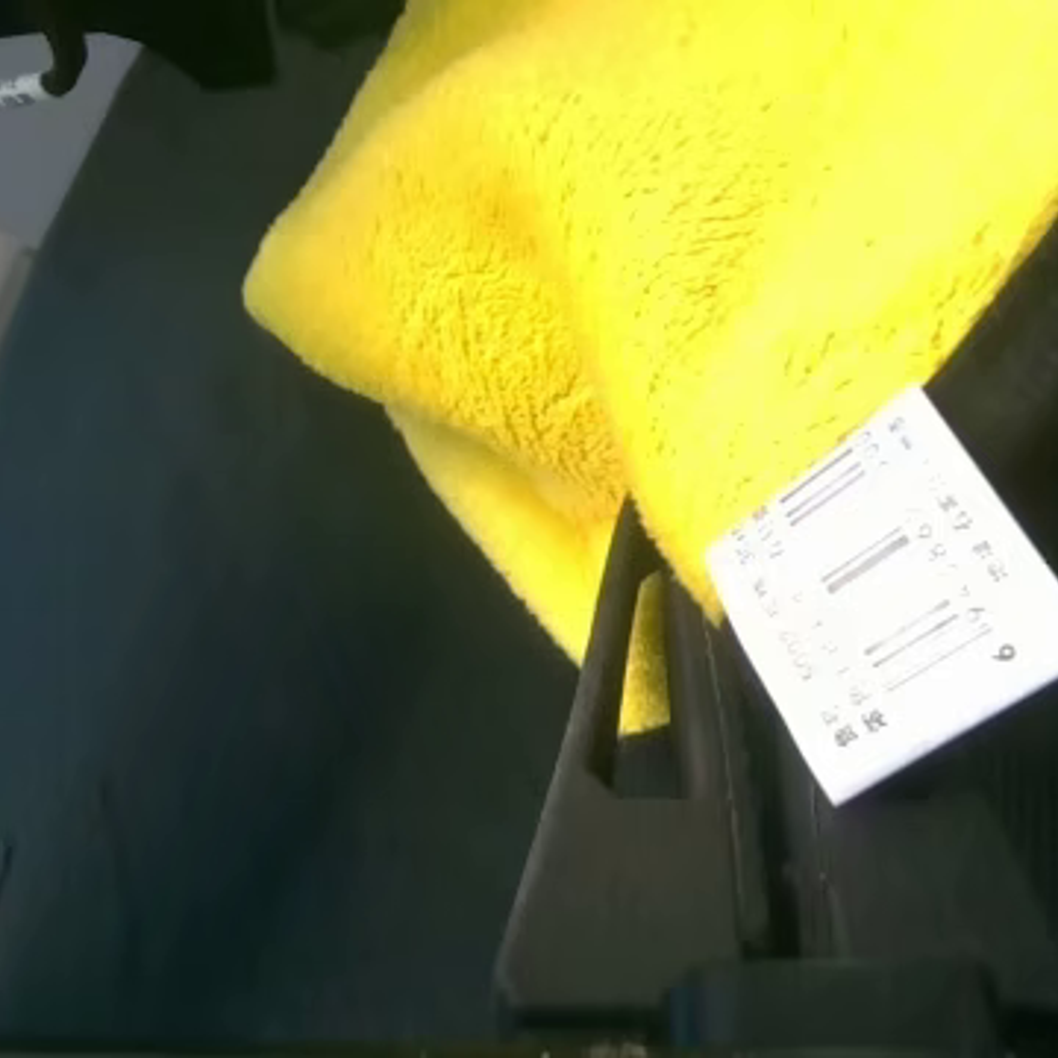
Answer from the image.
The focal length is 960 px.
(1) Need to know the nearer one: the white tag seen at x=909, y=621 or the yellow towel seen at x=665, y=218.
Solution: white tag
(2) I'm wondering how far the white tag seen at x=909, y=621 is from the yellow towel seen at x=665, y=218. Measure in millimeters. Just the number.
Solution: 68
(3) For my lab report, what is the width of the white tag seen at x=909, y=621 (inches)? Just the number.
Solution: 1.0
